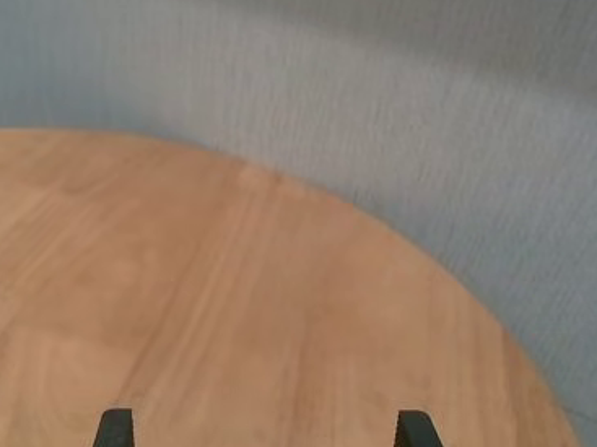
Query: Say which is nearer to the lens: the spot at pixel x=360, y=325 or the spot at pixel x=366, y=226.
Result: The spot at pixel x=360, y=325
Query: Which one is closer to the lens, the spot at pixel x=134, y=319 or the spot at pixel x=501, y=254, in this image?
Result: The spot at pixel x=134, y=319
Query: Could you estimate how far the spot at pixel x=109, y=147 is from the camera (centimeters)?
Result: Around 51.9 cm
